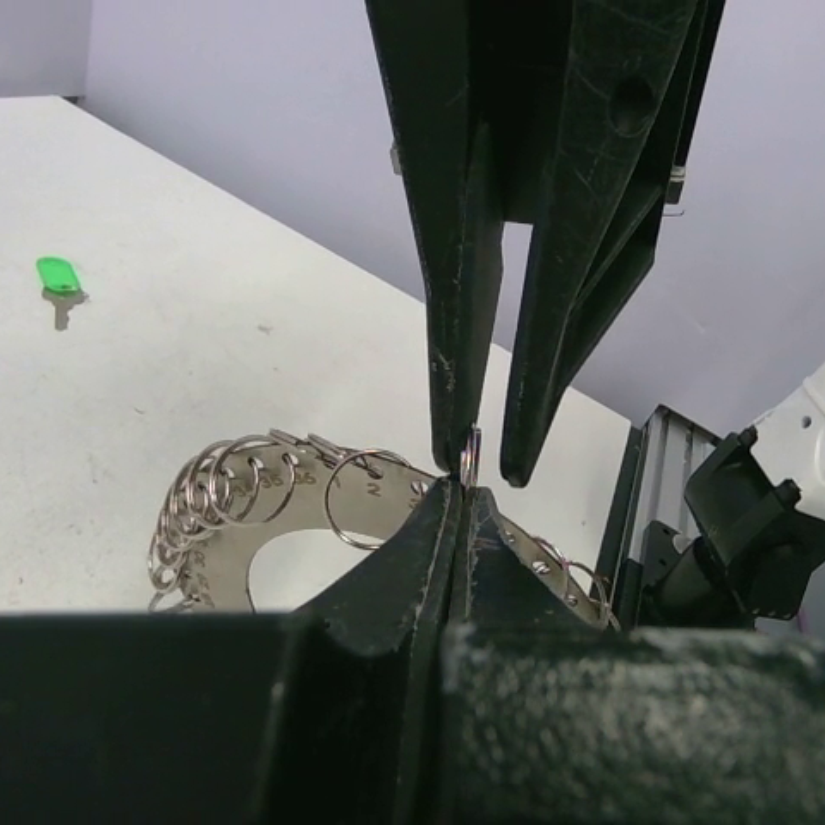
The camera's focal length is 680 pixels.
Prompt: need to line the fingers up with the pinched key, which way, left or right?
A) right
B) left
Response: B

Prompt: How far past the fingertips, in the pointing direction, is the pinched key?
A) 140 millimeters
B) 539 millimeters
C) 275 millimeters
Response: C

